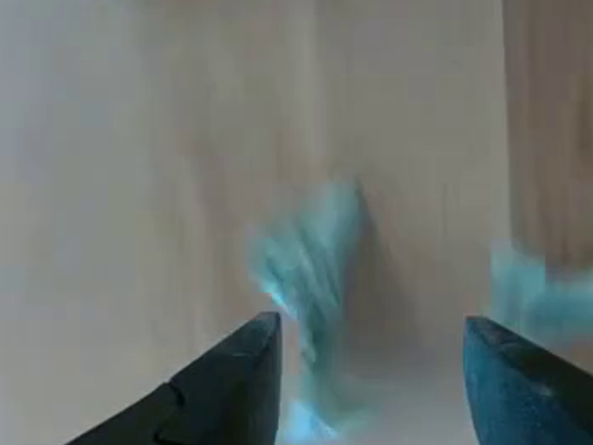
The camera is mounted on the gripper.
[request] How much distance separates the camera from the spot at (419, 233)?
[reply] 13.6 cm from the camera.
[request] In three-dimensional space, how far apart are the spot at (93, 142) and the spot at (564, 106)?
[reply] It's about 11.7 cm.
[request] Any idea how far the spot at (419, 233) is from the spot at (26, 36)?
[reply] They're about 10.9 cm apart.
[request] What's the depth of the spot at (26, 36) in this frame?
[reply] The depth is 14.3 cm.
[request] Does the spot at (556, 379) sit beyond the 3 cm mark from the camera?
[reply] yes
